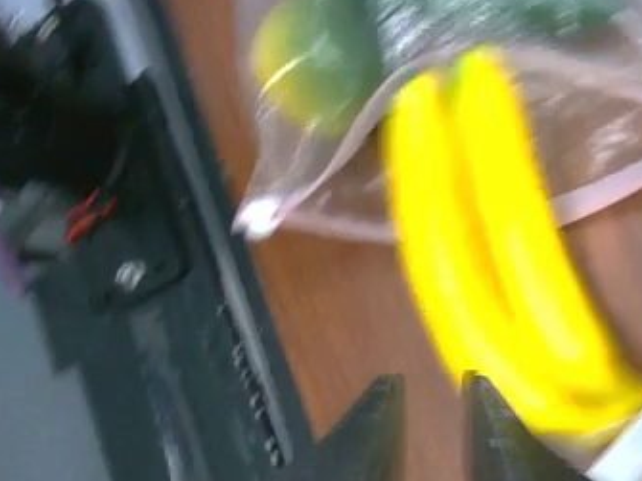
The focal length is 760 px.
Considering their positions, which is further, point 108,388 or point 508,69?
point 108,388

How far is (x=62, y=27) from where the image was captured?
51.4 cm

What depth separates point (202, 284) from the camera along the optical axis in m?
0.448

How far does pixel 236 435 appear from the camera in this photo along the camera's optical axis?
0.427 meters

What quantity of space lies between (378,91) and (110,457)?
10.66 inches

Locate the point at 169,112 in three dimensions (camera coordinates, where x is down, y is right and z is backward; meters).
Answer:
(-0.076, -0.089, -0.479)

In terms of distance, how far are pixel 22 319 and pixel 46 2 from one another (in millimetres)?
206

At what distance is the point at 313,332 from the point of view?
1.359 ft

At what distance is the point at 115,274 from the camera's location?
0.470 m

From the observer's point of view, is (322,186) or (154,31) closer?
(322,186)

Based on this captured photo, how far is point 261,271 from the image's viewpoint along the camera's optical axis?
435 mm

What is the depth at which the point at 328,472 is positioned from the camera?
91mm

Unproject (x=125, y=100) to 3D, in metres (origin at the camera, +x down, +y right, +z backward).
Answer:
(-0.083, -0.116, -0.484)

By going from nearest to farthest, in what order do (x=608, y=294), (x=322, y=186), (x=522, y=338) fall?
1. (x=522, y=338)
2. (x=608, y=294)
3. (x=322, y=186)

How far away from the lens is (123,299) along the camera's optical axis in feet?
1.529

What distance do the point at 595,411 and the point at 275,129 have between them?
209mm

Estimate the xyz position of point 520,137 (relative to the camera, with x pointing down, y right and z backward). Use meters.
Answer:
(-0.045, 0.087, -0.323)

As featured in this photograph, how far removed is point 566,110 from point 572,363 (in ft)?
0.430

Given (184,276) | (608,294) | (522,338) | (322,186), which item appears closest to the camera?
(522,338)

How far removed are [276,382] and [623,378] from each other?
7.71 inches

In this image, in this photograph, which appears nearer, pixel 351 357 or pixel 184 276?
pixel 351 357

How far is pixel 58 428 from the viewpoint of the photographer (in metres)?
0.485

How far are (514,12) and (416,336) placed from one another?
6.49 inches
